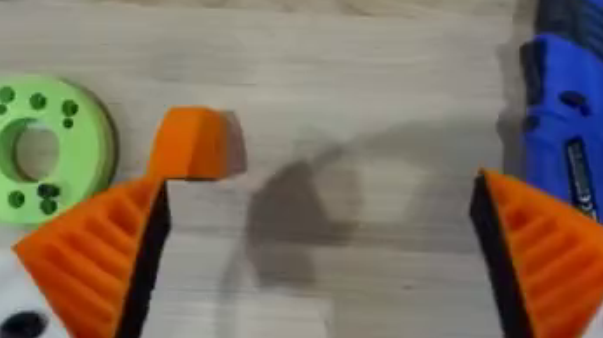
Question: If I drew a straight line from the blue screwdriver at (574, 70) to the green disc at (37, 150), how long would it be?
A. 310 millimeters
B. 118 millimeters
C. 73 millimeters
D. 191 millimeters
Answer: A

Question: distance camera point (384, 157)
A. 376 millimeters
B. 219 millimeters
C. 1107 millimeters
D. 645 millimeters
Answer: A

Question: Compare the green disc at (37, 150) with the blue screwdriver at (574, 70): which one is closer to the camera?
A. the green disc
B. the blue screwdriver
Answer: B

